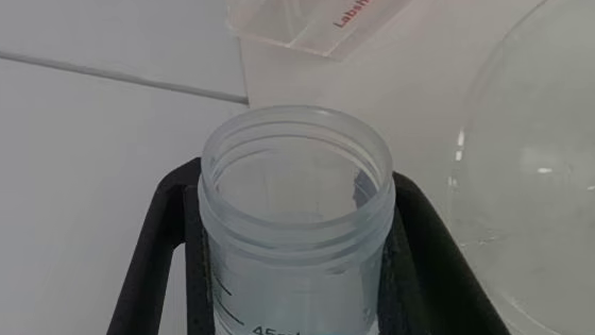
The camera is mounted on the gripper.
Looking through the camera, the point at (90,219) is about 15 inches away.
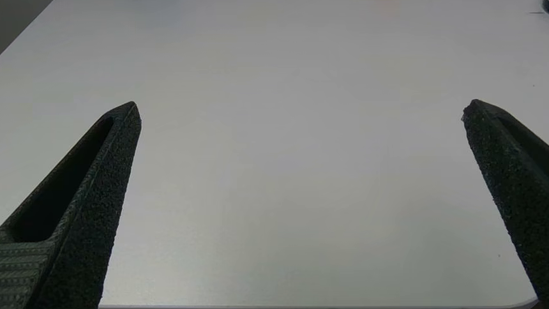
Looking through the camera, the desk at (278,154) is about 11 inches away.
